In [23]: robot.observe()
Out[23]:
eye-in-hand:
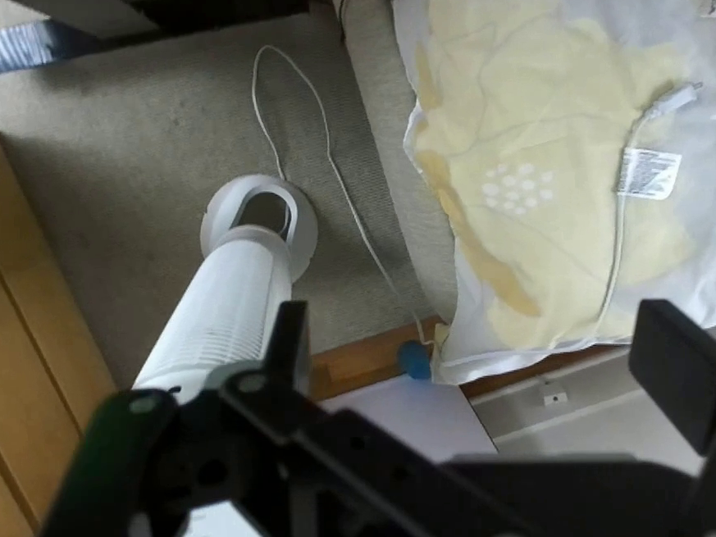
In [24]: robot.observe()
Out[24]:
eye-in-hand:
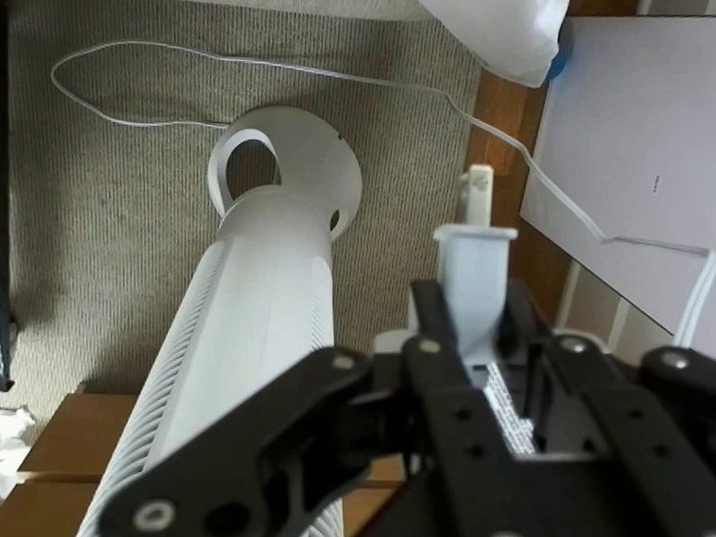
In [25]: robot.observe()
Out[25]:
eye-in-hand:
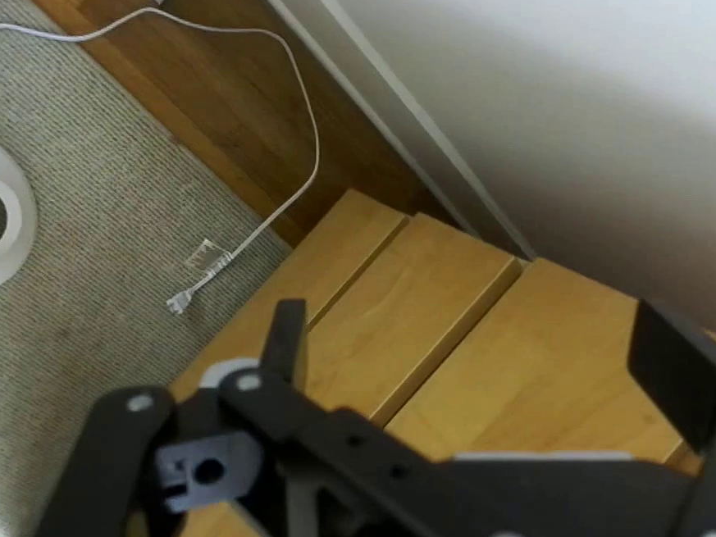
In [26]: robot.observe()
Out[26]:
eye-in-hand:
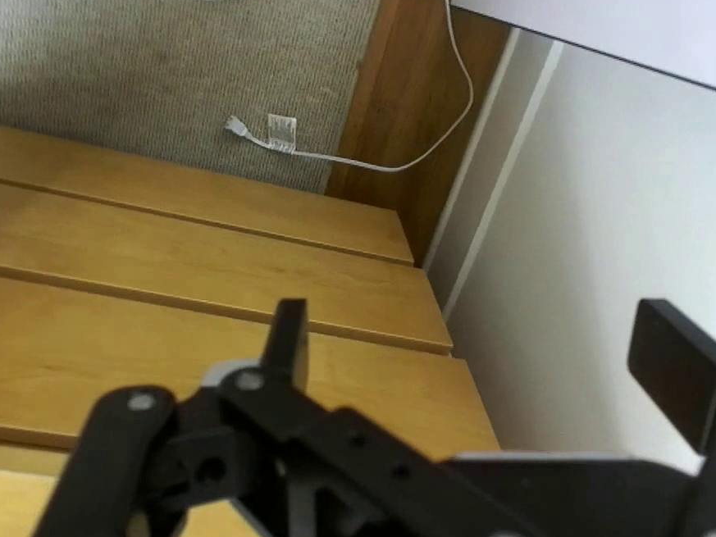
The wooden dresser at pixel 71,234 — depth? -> About 74.9 centimetres
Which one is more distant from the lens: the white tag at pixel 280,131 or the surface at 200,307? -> The white tag at pixel 280,131
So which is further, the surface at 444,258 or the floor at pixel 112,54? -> The surface at 444,258
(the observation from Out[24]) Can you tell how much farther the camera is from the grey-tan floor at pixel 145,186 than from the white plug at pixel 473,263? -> About 90.7 centimetres
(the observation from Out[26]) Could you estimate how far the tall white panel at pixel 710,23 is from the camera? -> About 48.4 centimetres
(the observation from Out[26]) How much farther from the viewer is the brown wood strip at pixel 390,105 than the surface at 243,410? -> About 103.1 centimetres
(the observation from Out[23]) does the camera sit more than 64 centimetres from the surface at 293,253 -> Yes
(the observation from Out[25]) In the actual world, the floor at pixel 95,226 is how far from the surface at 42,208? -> About 7.7 centimetres
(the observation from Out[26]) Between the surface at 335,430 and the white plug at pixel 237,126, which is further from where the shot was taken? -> The white plug at pixel 237,126
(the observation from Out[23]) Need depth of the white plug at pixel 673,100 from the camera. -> About 63.2 centimetres
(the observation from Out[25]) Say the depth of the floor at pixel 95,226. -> About 92.1 centimetres
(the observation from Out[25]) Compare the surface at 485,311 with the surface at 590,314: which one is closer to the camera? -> The surface at 590,314
